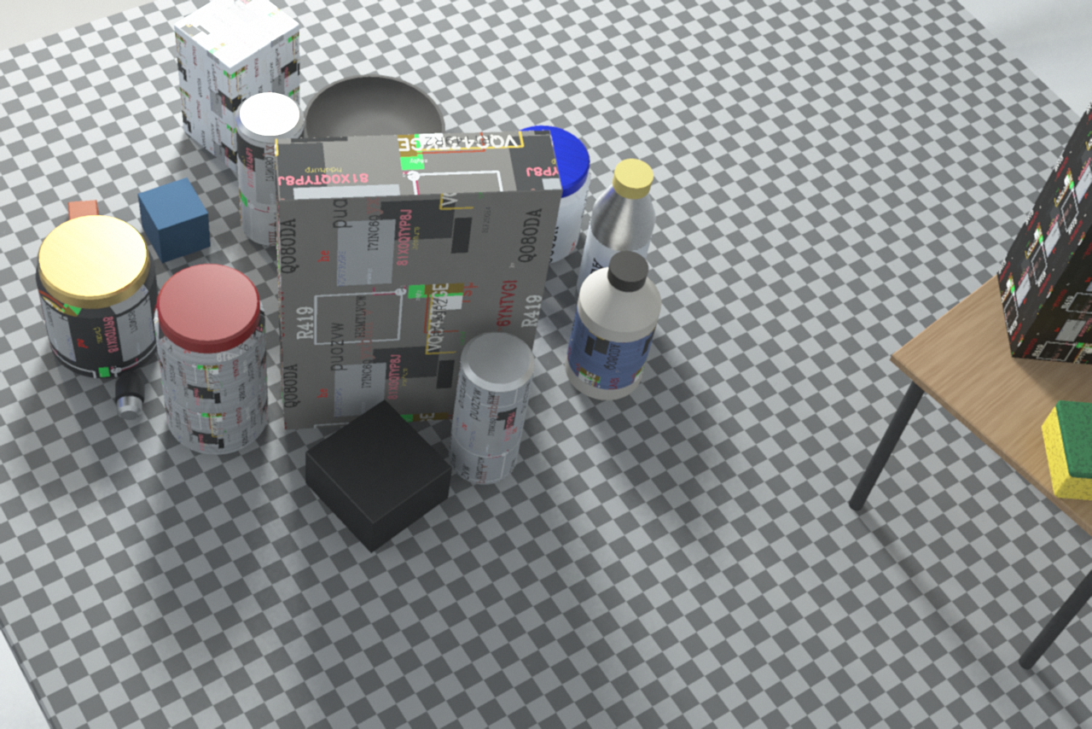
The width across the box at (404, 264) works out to 18.7cm.
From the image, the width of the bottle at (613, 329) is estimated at 6.2cm.
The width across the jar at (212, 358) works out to 7.4cm.
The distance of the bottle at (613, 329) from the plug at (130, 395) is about 37.3cm.
